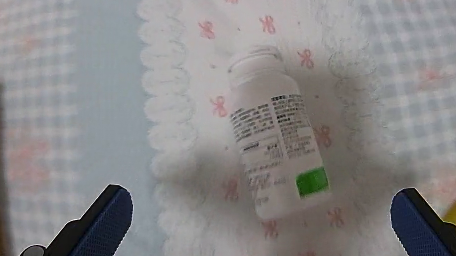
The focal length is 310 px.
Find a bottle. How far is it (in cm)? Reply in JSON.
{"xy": [283, 167], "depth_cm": 15.3}
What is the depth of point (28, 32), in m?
0.206
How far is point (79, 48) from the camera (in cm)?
20.4
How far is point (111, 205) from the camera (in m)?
0.091
